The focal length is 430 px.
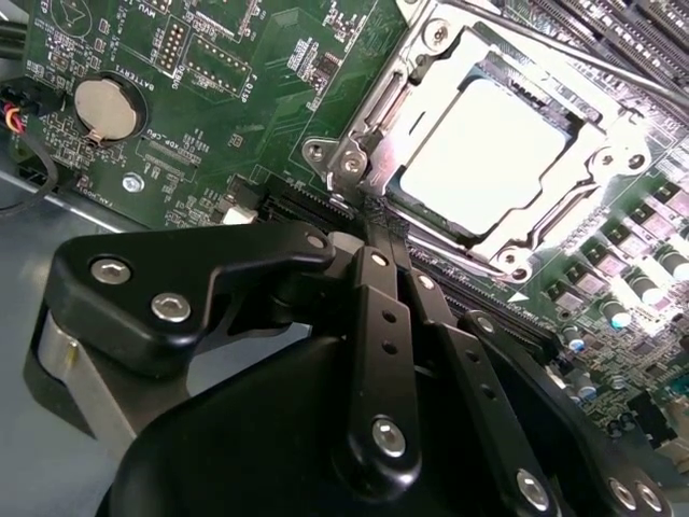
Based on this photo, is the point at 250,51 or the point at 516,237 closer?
the point at 250,51

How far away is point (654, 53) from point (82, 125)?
0.605ft

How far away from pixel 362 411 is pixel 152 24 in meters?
0.130

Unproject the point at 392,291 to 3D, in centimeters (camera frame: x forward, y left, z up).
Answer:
(10.6, -1.2, -0.9)

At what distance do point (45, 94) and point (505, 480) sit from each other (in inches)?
6.55

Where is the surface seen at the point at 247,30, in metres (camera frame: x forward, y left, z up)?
(0.129, 0.029, 0.069)

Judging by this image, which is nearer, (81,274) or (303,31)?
(81,274)

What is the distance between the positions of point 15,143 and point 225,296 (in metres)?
0.120

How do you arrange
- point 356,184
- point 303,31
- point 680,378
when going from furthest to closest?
point 680,378 → point 356,184 → point 303,31

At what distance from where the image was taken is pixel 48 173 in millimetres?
142

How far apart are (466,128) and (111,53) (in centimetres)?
11.5

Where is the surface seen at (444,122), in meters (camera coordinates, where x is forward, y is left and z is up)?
(0.133, -0.032, 0.042)

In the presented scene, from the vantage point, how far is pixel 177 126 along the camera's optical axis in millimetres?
146

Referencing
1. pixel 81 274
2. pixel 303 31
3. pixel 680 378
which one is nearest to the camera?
pixel 81 274

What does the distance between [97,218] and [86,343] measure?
4.27 inches

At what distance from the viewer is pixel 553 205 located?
148 mm

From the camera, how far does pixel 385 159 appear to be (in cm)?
14.2

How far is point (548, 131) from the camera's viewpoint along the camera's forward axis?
133 millimetres

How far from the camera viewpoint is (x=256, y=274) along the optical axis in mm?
95

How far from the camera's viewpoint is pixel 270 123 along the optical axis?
0.472ft

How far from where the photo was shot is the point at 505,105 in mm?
129

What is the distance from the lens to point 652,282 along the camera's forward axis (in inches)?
6.44

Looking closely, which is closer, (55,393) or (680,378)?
(55,393)
